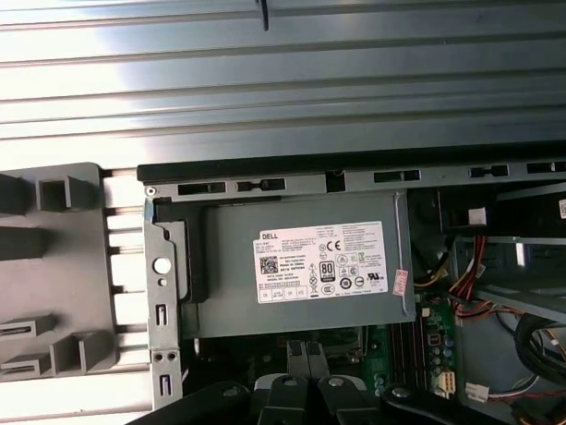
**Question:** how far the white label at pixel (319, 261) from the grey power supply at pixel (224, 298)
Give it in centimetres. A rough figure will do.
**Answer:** About 6 centimetres.

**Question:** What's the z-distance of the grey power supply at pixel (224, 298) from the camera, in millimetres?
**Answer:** About 212 millimetres.

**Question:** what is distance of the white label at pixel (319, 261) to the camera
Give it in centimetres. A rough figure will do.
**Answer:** About 22 centimetres.

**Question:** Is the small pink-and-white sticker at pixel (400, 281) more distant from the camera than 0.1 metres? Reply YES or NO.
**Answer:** YES.

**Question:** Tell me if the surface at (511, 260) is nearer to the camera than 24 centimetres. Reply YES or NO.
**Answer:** NO.

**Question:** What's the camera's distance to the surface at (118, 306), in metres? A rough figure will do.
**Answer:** About 0.36 metres.

